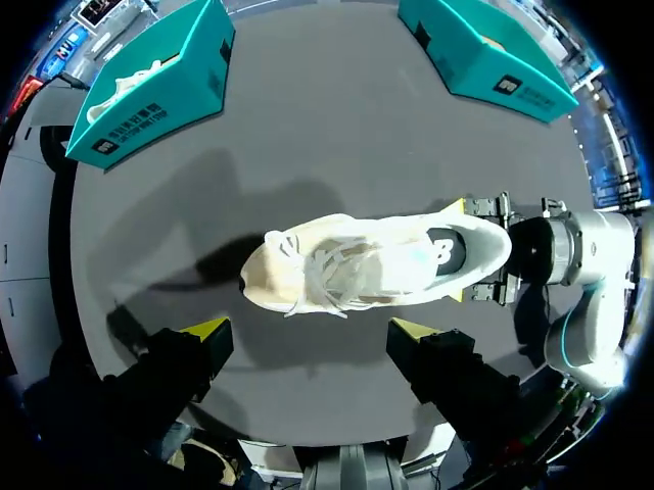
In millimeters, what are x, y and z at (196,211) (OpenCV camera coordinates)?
(-185, -49, 285)

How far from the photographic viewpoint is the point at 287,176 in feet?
0.910

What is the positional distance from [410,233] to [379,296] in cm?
6.0

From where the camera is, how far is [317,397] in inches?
10.66

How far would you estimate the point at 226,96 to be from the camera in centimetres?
28.6

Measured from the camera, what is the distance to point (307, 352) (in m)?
0.273

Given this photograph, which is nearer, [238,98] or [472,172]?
[472,172]

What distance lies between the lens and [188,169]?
0.288 meters

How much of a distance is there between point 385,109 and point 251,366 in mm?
436

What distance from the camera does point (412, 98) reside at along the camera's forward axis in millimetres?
266

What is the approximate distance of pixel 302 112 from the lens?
0.910 ft

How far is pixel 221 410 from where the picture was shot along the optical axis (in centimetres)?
27.9

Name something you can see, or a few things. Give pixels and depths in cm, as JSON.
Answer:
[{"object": "sneaker", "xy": [368, 264], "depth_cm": 17.6}]

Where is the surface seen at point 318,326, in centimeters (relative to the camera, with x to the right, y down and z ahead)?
(-0.2, 10.8, 27.2)

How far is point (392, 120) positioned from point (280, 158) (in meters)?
0.174

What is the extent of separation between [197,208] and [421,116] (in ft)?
1.214
